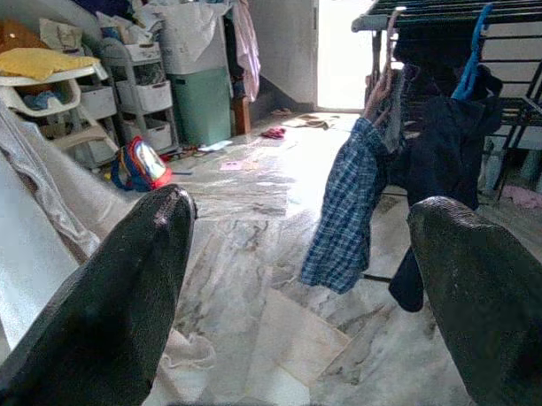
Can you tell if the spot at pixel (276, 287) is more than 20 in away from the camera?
Yes

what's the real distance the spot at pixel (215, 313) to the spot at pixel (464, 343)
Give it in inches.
44.9 in

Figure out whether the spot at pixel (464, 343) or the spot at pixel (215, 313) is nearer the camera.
The spot at pixel (464, 343)

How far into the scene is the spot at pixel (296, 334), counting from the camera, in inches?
41.6 in

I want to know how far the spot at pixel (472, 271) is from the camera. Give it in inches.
2.8 in

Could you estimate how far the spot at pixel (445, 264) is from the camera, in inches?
3.2 in

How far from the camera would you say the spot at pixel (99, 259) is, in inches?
2.6 in

